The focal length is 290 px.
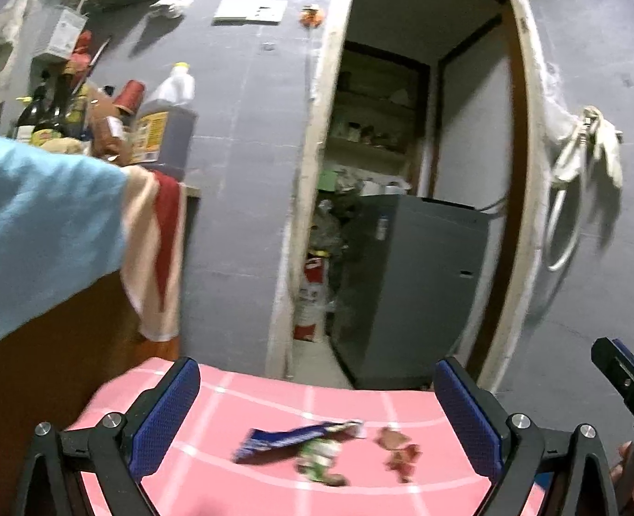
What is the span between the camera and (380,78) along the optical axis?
5.866ft

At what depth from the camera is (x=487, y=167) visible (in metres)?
1.16

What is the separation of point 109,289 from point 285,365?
1.659 ft

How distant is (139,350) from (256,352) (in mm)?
344

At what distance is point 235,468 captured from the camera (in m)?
0.19

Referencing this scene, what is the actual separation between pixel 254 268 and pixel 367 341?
2.141 ft

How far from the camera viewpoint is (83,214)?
19.4 centimetres

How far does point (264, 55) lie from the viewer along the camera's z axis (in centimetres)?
54.2

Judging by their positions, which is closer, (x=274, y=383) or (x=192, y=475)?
(x=192, y=475)

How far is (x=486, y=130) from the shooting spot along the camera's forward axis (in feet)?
3.82

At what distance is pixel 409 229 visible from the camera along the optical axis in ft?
3.34

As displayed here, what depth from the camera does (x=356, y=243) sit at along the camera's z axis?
54.14 inches

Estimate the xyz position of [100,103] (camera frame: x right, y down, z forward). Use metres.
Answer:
(-0.425, -0.319, 0.377)

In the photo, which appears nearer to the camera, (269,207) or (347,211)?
(269,207)

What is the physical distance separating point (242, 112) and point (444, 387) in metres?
0.64

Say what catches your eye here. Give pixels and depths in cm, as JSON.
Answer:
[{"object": "crumpled green wrapper", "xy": [319, 459], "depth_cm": 20.5}, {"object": "red wrapper", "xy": [397, 450], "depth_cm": 24.4}, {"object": "blue wrapper", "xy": [294, 438], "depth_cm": 21.8}]

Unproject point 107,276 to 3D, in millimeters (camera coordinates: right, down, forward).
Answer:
(-238, 16, 258)

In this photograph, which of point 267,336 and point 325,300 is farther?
point 325,300
